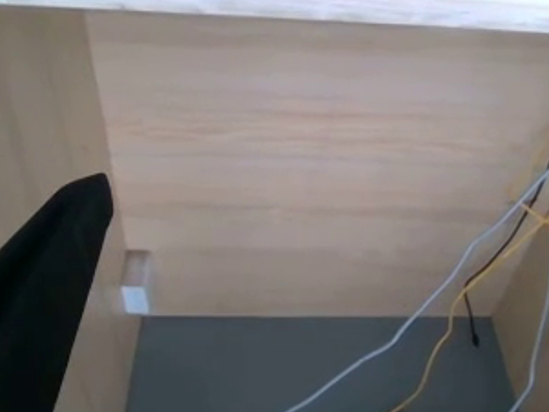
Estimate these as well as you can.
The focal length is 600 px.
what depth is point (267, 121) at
92.0 cm from the camera.

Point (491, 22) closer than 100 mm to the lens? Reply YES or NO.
NO

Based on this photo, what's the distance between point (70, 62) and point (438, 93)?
Somewhere around 50.5 cm.

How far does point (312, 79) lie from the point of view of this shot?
Somewhere near 87.2 cm.

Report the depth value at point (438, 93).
89.6 cm, roughly.

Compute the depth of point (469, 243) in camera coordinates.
It's roughly 113.1 cm from the lens.

